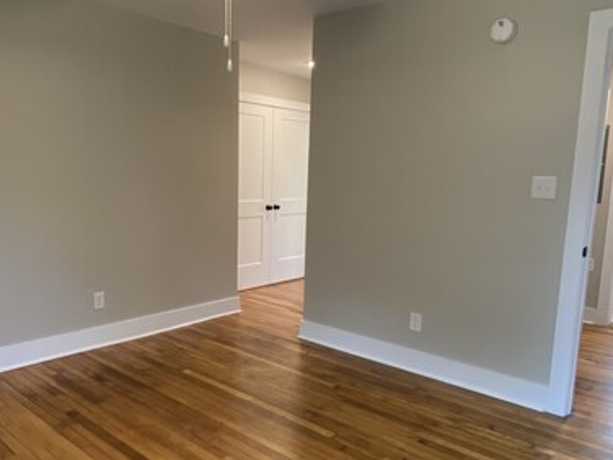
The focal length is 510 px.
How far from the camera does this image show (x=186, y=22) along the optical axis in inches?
156

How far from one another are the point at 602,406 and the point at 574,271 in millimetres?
897

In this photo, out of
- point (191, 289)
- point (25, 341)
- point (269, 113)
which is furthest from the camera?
point (269, 113)

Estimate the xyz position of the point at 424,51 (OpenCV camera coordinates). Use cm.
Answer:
(71, -109, 332)

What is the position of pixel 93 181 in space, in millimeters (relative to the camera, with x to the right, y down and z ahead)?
(-1535, -336, 3588)

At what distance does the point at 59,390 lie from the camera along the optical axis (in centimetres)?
292

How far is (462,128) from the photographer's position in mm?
3209

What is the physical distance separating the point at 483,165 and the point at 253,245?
3.17 meters

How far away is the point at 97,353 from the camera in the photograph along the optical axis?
3.56 meters

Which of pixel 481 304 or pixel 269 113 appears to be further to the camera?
pixel 269 113

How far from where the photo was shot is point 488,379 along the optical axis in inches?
125

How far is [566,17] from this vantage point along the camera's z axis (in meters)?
2.84

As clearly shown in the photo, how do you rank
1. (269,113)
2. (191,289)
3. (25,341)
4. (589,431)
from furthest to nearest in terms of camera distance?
(269,113), (191,289), (25,341), (589,431)

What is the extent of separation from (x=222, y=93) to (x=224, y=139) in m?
0.38

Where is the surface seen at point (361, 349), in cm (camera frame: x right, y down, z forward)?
(38, 88, 375)

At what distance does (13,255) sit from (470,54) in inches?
122

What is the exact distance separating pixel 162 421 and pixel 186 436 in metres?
0.21

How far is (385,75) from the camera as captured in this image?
3.50 metres

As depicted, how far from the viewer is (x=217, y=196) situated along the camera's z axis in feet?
14.7

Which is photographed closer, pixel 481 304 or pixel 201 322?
pixel 481 304

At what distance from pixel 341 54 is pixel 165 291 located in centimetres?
227

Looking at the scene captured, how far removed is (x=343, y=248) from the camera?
150 inches
